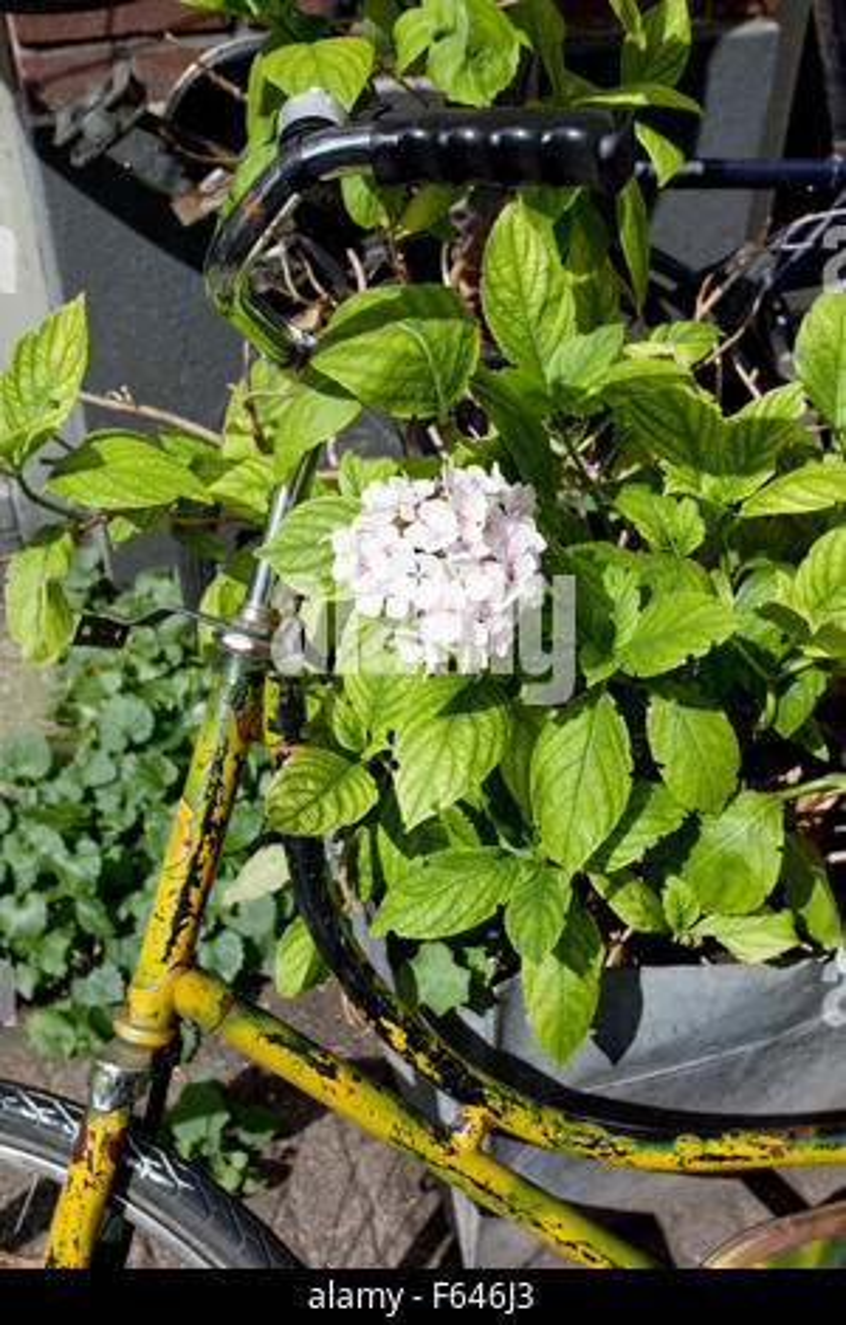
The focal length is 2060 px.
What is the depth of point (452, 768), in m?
1.163
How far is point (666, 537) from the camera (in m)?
1.281
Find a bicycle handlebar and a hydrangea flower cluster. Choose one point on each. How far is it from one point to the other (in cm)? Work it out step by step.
Bicycle handlebar: at (399, 162), depth ≈ 97.8 cm
Hydrangea flower cluster: at (444, 565), depth ≈ 105.7 cm
Offset across the image ≈ 18.9 cm
Depth offset = 105.7 − 97.8 = 7.9 cm
Total distance = √(offset across the image² + depth offset²) = √(18.9² + 7.9²) = 20.5 cm
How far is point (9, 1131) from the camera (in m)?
1.270
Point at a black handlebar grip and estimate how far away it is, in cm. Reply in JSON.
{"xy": [506, 148], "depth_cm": 95.6}
